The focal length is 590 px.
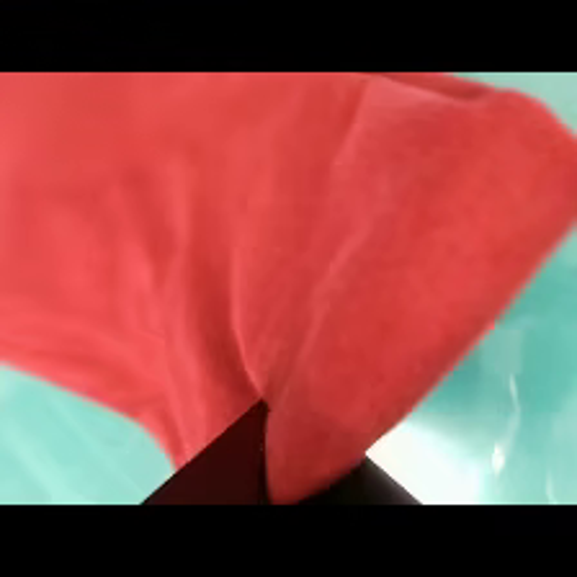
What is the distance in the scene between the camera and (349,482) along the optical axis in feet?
0.371

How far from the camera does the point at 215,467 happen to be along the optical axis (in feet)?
0.397

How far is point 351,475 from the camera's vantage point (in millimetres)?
116
